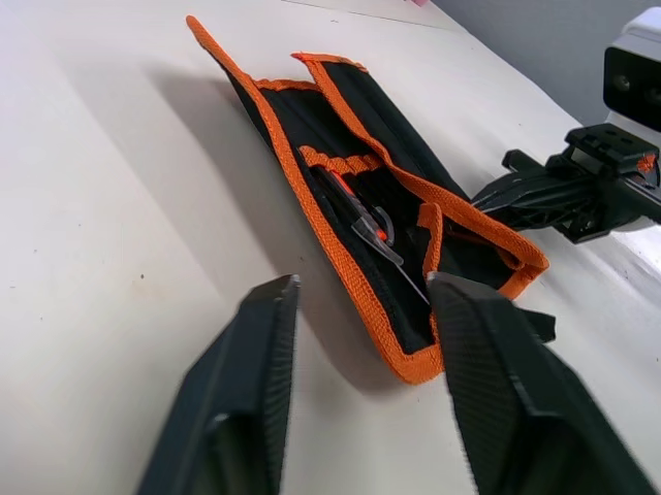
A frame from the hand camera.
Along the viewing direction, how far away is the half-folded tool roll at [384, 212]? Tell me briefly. Depth: 189 mm.
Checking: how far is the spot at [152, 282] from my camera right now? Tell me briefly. Close to 125 mm.
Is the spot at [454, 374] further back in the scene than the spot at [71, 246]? Nope.
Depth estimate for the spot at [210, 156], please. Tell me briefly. Approximately 174 mm.
